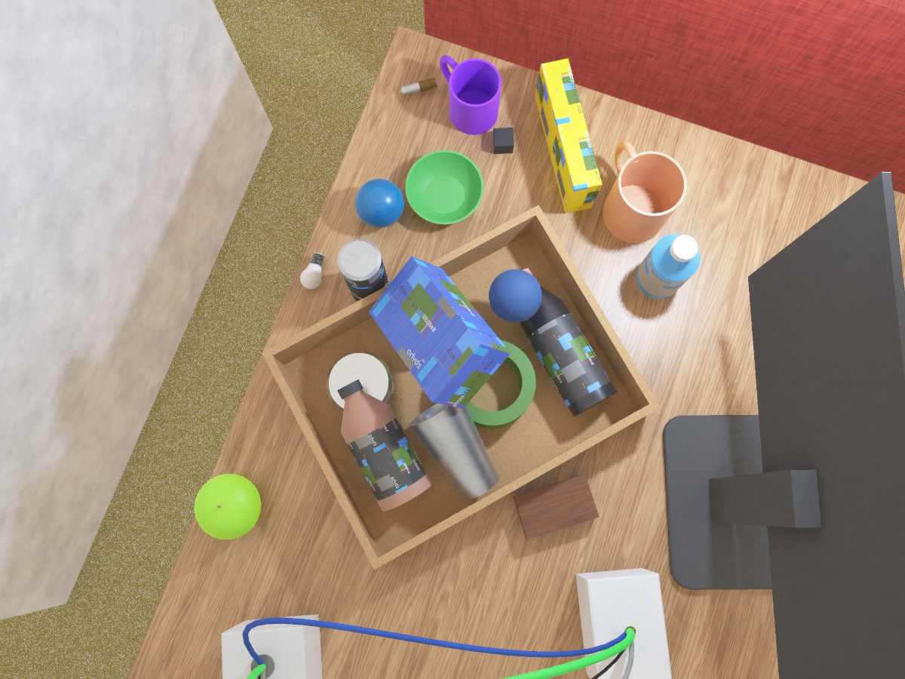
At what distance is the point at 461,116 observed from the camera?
115.0 centimetres

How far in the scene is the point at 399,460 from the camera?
1.022m

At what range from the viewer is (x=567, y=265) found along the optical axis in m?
1.081

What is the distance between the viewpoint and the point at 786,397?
0.903 metres

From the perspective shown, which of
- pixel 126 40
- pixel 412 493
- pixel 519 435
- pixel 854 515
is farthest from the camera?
pixel 126 40

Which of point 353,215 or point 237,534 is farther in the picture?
point 353,215

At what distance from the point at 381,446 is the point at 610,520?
315 millimetres

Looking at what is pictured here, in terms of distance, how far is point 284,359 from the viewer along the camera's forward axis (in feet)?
3.627

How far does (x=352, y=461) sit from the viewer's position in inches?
43.49

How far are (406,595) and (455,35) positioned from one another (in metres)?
0.915

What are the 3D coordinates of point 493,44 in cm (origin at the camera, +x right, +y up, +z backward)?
(6.9, 49.4, -141.9)

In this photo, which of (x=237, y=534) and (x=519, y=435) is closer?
(x=237, y=534)

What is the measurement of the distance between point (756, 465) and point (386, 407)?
0.483 metres

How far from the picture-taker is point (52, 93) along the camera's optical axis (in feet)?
3.500

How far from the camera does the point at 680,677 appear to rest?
3.463 ft

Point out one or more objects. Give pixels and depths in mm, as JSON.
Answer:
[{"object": "bottle", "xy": [381, 448], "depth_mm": 1018}, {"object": "bowl", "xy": [444, 187], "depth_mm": 1176}]

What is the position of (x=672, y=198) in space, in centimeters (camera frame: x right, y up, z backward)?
(29.0, 18.7, -112.0)

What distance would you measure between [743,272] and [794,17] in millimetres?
334
